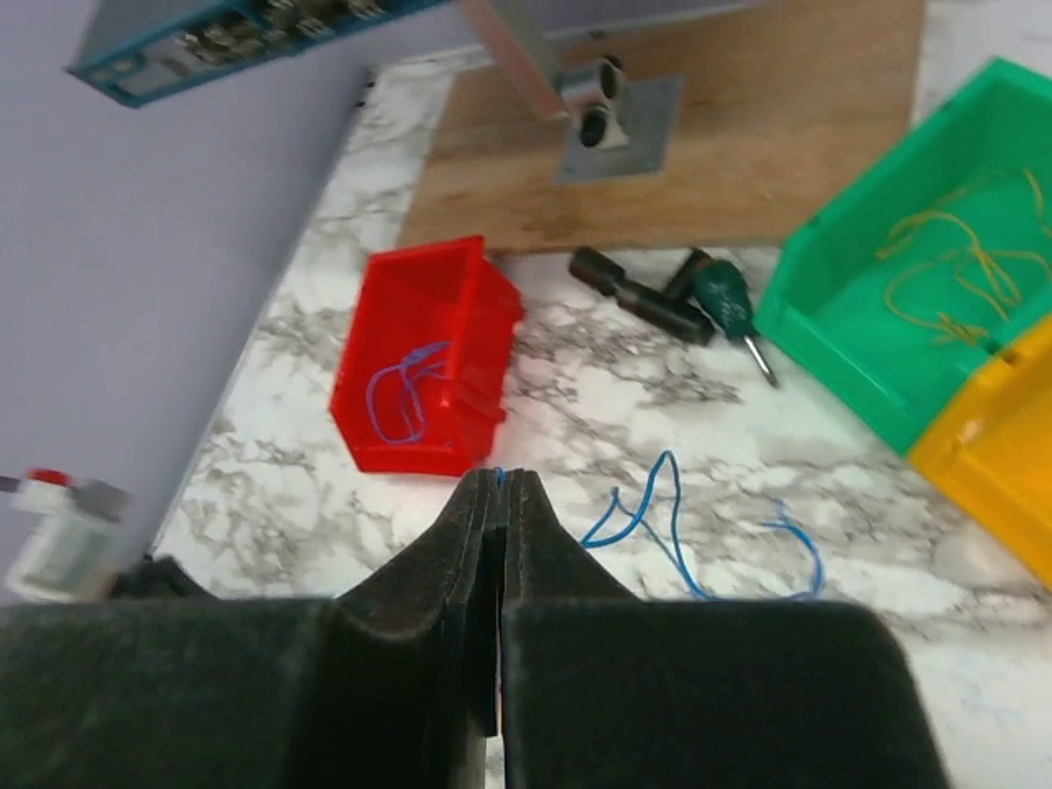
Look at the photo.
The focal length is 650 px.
the red plastic bin at (439, 291) width, estimated: 13.1 cm
more remote of the yellow bin at (998, 451) and the red plastic bin at (439, 291): the red plastic bin
